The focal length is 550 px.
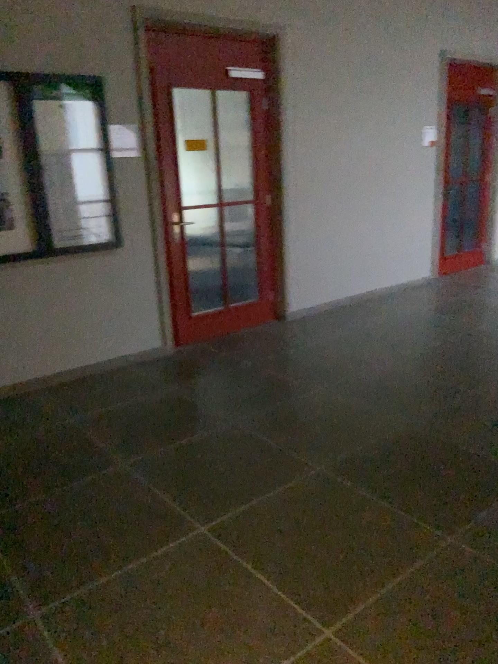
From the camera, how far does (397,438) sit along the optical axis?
2.90 metres

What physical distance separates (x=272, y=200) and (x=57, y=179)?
77.4 inches

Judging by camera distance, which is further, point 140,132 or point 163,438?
point 140,132

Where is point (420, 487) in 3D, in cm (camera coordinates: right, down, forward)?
(76, 72, 245)

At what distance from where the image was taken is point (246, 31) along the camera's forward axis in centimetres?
439

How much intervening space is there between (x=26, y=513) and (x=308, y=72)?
3.99 m

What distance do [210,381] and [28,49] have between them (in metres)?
2.38

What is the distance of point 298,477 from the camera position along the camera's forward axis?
258 centimetres

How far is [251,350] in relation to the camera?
14.3 ft

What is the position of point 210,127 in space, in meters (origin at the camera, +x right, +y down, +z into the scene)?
(-0.30, -1.58, 4.43)

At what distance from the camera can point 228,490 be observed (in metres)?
2.50

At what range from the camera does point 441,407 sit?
10.6ft

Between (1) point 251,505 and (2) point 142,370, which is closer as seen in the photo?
(1) point 251,505

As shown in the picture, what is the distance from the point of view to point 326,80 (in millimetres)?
4762

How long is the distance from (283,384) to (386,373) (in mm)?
722

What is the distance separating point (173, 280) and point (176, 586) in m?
2.81

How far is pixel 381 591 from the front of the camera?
1871 mm

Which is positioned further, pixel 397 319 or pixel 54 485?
pixel 397 319

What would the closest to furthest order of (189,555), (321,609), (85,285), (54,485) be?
(321,609), (189,555), (54,485), (85,285)

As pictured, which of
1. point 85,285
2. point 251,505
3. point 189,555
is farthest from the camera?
point 85,285

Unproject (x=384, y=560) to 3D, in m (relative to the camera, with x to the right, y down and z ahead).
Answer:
(0.49, 0.86, 2.02)

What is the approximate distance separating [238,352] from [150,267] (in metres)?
0.94

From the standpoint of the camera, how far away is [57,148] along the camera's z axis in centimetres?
362
